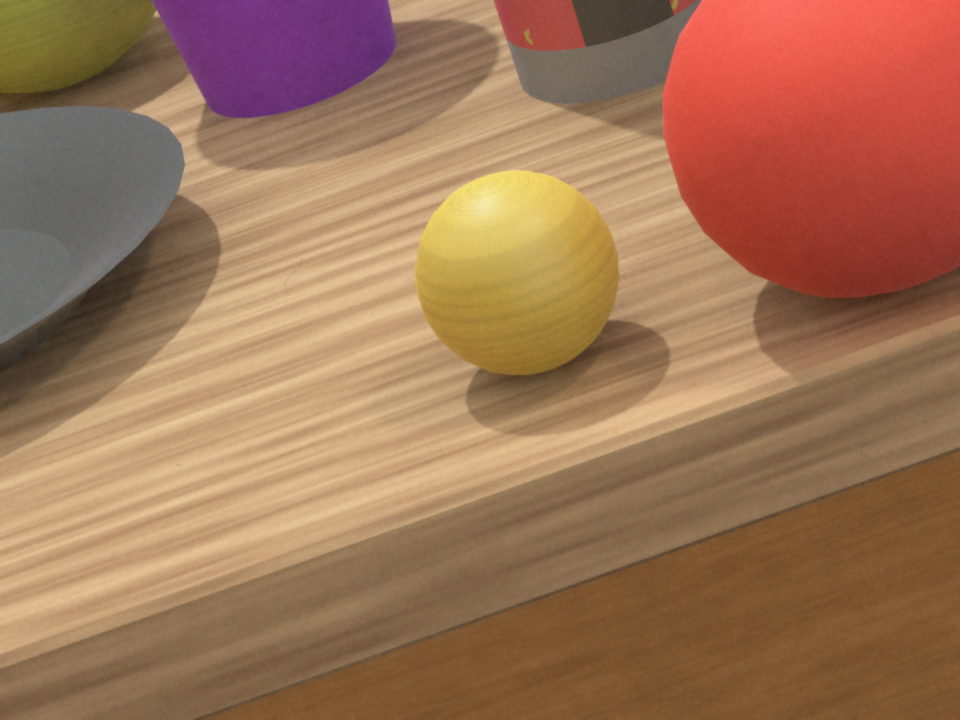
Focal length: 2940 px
required jaw opening for the ball at [517, 272]: 4.2 cm
